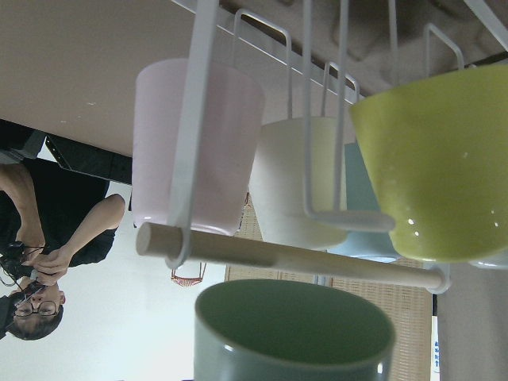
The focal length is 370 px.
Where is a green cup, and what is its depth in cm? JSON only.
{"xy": [265, 329], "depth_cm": 16.4}
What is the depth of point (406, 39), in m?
0.27
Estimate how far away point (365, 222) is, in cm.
12.5
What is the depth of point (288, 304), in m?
0.17
